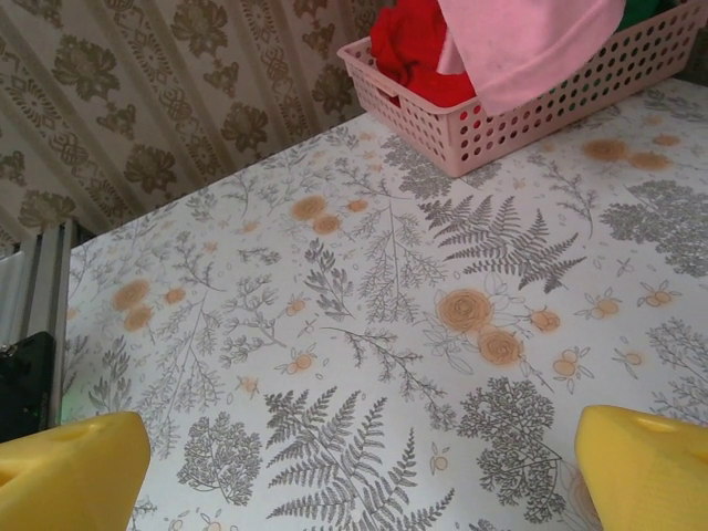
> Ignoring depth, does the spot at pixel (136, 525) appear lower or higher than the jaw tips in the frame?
Lower.
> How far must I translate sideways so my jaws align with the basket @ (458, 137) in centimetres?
Right 9.7 cm.
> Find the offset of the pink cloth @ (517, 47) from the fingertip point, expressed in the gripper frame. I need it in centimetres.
Right 9.3 cm, up 8.1 cm, forward 20.7 cm.
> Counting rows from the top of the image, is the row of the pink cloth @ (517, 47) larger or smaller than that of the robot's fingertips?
Smaller.
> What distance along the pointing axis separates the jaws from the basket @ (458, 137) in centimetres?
About 34.9 cm.
